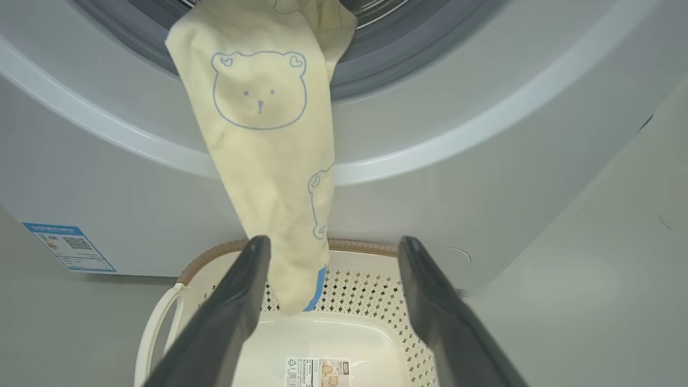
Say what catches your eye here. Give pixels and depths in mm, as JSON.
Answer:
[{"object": "gasket", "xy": [376, 61], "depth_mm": 245}]

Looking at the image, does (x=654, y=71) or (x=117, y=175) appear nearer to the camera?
(x=654, y=71)

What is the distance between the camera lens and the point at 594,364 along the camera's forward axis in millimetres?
466

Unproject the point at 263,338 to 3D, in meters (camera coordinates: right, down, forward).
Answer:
(-0.106, 0.192, 0.429)

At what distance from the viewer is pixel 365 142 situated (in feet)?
0.986

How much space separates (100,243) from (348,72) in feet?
1.150

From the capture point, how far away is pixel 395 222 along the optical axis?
36.2cm

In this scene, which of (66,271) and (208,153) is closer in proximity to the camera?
(208,153)

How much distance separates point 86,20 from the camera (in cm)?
21.4

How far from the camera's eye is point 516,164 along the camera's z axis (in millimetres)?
301

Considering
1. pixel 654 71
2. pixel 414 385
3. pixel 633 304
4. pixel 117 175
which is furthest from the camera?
pixel 633 304

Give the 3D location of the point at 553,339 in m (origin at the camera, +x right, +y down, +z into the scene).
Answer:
(0.306, 0.215, 0.485)

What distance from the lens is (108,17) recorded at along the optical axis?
21.4cm

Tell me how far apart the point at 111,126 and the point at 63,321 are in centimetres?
32.0

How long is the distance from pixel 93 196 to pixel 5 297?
27.8 cm

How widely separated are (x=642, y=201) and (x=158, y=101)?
92.5 cm

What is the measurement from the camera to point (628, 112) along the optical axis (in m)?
0.260

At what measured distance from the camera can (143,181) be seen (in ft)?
0.995
